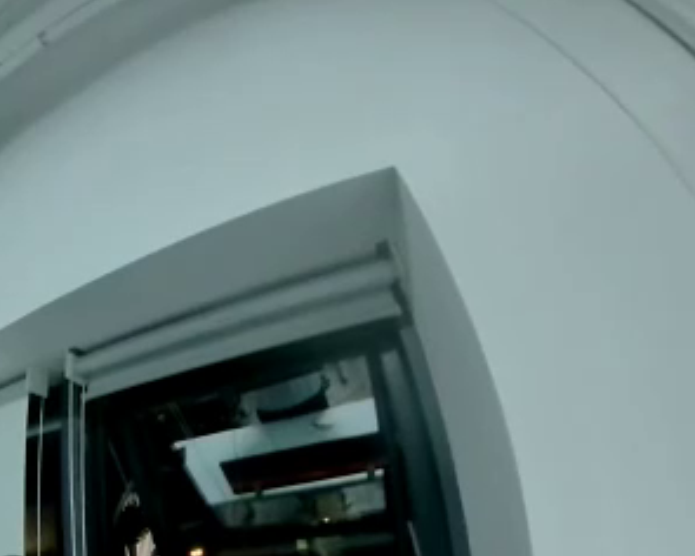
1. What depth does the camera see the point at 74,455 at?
52.4 centimeters.
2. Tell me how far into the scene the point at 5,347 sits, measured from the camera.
53.0 centimeters.
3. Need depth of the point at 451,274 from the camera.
47.7 centimeters.
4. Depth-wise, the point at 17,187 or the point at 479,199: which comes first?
The point at 479,199.
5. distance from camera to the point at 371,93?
70.6 centimeters.
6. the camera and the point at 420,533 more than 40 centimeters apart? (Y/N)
Y.
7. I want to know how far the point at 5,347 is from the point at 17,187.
55.4 centimeters.
